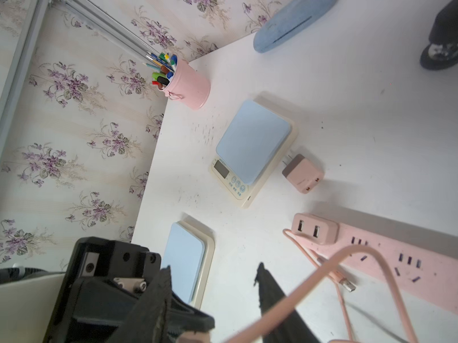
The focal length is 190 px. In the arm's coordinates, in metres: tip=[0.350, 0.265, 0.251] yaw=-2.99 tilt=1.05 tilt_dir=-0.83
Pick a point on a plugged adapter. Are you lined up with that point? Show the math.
Plugged adapter: pixel (315, 232)
Where the gripper would land, going straight down: (339, 257)
Error right in the picture ≈ -0.002 m
Error up in the picture ≈ 0.028 m
Picture right, in the arm's axes = (cos(yaw), sin(yaw)) = (cos(-2.99), sin(-2.99)) = (-0.989, -0.151)
Picture up, in the arm's axes = (-sin(yaw), cos(yaw)) = (0.151, -0.989)
Move = error right × picture right + error up × picture up = -0.002 × (-0.989, -0.151) + 0.028 × (0.151, -0.989) = (0.006, -0.027) m
Target = tip + move = (0.350, 0.265) + (0.006, -0.027) = (0.356, 0.238) m
Length of the move = √(0.006² + (-0.027)²) = 0.028 m
Lined up (within 0.02 m)? 0.028 ≥ 0.02, so no
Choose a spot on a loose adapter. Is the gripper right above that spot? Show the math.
Loose adapter: pixel (303, 175)
Where the gripper would land, going straight down: (339, 257)
Error right in the picture ≈ -0.020 m
Error up in the picture ≈ 0.107 m
Picture right, in the arm's axes = (cos(yaw), sin(yaw)) = (cos(-2.99), sin(-2.99)) = (-0.989, -0.151)
Picture up, in the arm's axes = (-sin(yaw), cos(yaw)) = (0.151, -0.989)
Move = error right × picture right + error up × picture up = -0.020 × (-0.989, -0.151) + 0.107 × (0.151, -0.989) = (0.036, -0.103) m
Target = tip + move = (0.350, 0.265) + (0.036, -0.103) = (0.386, 0.162) m
Length of the move = √(0.036² + (-0.103)²) = 0.109 m
Lined up (within 0.02 m)? 0.109 ≥ 0.02, so no
